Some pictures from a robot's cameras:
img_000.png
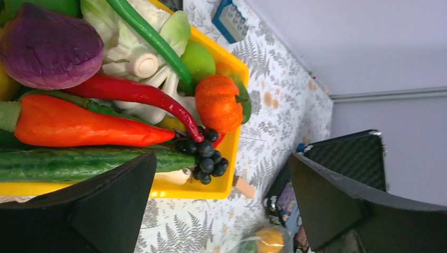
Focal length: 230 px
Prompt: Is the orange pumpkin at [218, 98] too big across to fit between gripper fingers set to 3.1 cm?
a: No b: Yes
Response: b

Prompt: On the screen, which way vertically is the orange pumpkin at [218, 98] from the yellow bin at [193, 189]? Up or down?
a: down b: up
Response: b

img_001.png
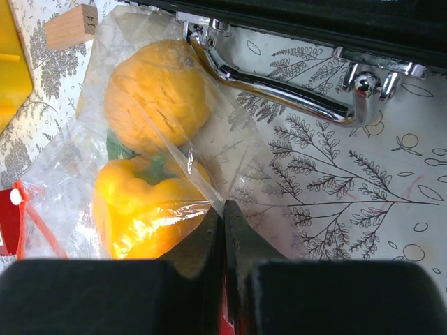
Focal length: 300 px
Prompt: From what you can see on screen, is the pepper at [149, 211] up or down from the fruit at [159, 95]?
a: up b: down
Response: b

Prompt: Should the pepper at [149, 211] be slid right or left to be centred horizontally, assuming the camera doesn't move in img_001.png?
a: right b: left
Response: a

